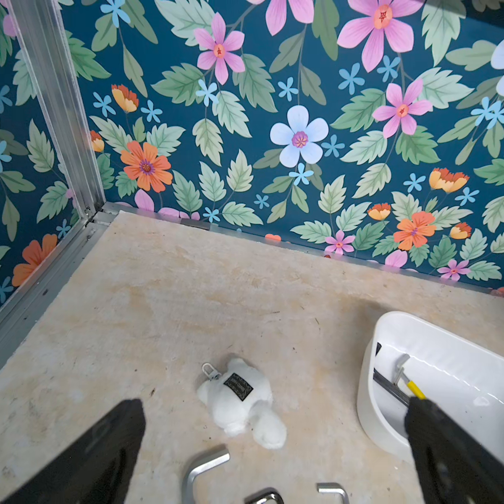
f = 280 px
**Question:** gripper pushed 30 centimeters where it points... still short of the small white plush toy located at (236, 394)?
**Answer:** Nope.

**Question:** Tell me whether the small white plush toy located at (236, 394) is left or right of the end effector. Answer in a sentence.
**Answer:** Relative to the end effector, the small white plush toy located at (236, 394) falls on the left.

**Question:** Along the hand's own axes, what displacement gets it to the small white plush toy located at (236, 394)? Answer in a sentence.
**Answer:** Using the gripper's own axes, the move from the fingertips to the small white plush toy located at (236, 394) is 4.8 centimeters to the left, 17.3 centimeters down and 14.2 centimeters forward.

